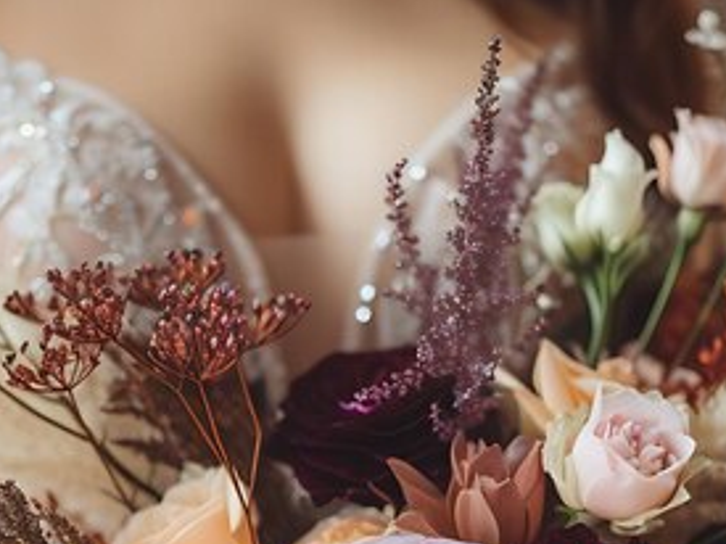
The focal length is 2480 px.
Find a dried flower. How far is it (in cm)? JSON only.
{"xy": [476, 268], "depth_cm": 78.2}
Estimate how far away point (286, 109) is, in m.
1.043
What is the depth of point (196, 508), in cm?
79.1
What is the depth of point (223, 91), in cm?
102.7
